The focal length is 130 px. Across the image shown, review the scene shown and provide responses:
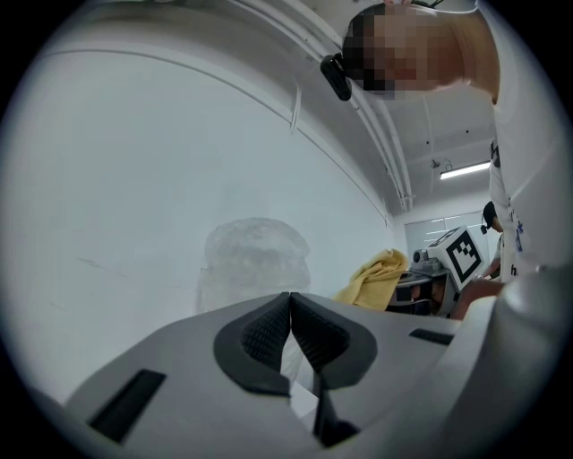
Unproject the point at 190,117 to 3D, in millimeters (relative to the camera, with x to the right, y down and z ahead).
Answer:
(-371, -421, 365)

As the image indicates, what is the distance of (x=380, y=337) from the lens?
0.045 m

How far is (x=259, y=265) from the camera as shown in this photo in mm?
206

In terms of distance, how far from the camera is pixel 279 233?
250 mm

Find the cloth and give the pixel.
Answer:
(375, 278)

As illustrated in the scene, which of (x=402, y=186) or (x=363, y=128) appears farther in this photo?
(x=402, y=186)

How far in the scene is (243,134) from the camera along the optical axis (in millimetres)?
517

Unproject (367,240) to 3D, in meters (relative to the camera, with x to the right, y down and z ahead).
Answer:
(0.848, 0.140, 1.296)

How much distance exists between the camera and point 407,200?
238.0cm

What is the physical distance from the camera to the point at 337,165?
1.085 meters

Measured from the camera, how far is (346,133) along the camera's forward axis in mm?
1430

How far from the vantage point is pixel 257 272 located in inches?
7.92

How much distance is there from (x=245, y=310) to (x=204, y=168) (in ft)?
1.594

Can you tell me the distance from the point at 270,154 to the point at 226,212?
0.369 m

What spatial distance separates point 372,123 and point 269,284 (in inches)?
68.21

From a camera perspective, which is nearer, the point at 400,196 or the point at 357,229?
the point at 357,229

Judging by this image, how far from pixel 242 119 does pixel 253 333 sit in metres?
0.754

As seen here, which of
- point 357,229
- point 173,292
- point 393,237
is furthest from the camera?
point 393,237
